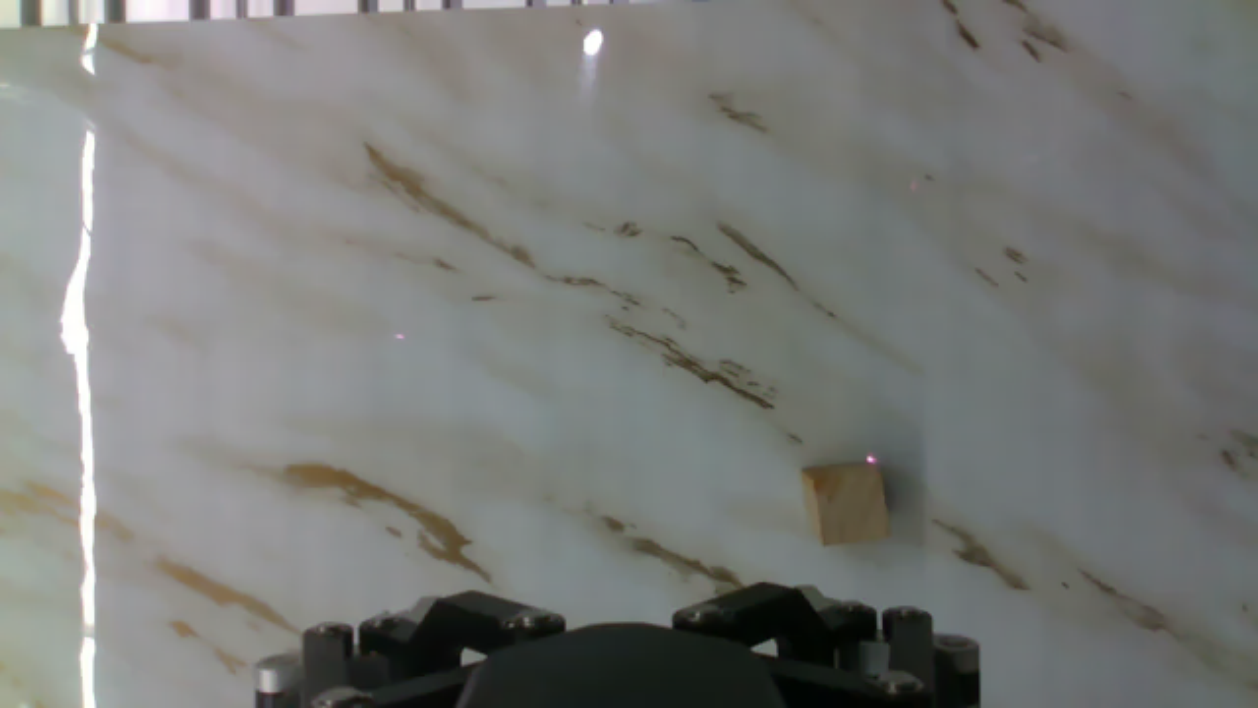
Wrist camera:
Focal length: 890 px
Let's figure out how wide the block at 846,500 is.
Edge to edge, the block at 846,500 spans 3.5 cm.
